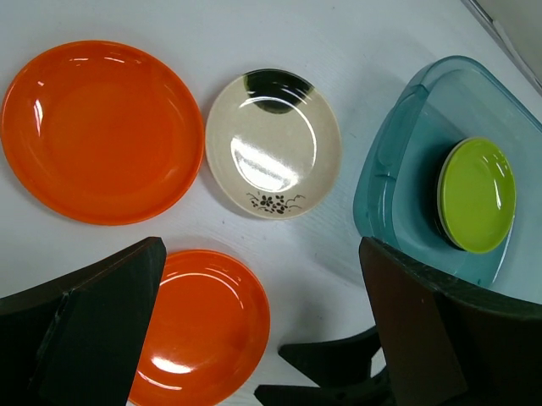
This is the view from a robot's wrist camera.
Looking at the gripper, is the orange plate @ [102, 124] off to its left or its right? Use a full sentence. The lateral correction needed for the orange plate @ [102, 124] is to the left.
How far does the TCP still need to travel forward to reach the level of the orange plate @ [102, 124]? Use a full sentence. In the gripper's forward direction, the gap from the tips to the orange plate @ [102, 124] measures 147 millimeters.
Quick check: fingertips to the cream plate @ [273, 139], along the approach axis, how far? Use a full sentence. Counting only the direction the gripper points, the cream plate @ [273, 139] is ahead of the jaw tips by 189 millimeters.
